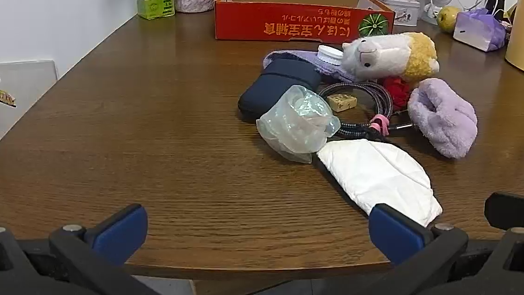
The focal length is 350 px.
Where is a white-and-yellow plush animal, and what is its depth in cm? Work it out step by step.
Pixel: (390, 55)
Endpoints: (387, 34), (390, 77)
Apparent size = sqrt((390 - 387)^2 + (77 - 34)^2) = 43 px
Real size ≈ 4.9 cm
Depth = focal length * real size / apparent size = 350 * 4.9 / 43 = 39.9 cm
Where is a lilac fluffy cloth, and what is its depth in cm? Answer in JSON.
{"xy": [445, 118], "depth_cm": 28.7}
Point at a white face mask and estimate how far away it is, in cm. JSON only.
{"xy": [381, 179], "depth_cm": 27.1}
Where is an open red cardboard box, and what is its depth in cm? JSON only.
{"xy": [297, 22], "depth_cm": 59.3}
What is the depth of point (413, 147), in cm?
33.1
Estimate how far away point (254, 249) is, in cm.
22.4
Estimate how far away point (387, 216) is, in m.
0.118
